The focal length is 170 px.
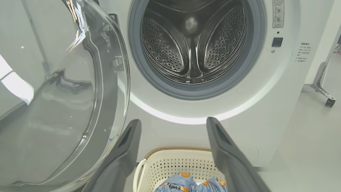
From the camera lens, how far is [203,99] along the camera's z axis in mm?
506

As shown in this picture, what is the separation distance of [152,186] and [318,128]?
87.2cm

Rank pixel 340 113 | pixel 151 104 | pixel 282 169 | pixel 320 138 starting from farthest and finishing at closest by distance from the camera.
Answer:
pixel 340 113
pixel 320 138
pixel 282 169
pixel 151 104

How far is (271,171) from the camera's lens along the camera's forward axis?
61.9 cm

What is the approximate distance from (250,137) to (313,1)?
1.257 feet

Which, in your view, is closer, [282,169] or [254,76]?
[254,76]

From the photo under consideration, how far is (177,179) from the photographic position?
1.710 ft

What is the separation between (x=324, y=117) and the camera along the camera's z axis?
2.965ft

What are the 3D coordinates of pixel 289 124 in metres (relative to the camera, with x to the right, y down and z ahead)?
(0.618, 0.150, 0.858)

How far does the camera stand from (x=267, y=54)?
428 millimetres

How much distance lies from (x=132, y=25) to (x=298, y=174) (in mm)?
761

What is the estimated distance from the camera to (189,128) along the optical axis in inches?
20.89

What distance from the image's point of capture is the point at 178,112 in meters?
0.53

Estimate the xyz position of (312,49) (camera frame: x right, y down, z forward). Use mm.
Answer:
(340, -110, 397)

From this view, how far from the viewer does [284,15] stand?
38.4cm

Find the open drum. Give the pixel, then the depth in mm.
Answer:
(190, 29), 691 mm

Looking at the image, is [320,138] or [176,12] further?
[320,138]
